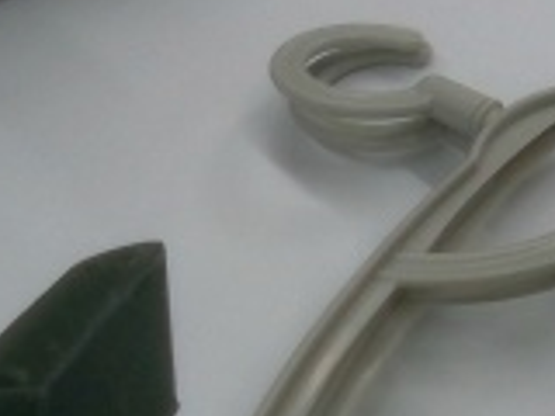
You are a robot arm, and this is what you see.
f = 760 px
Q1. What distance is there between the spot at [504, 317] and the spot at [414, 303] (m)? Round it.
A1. 0.03 m.

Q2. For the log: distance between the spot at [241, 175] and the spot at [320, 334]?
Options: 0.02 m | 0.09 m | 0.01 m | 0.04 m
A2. 0.09 m

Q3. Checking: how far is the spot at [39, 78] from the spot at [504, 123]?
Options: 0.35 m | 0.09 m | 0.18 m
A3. 0.18 m

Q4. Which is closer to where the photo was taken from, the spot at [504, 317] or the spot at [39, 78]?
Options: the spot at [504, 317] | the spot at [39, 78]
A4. the spot at [504, 317]

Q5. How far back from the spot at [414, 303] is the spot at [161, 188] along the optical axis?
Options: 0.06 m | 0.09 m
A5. 0.06 m

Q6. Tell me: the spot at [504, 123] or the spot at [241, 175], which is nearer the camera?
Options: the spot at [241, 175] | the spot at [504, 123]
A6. the spot at [504, 123]

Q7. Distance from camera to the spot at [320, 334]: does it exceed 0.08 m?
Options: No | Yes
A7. Yes

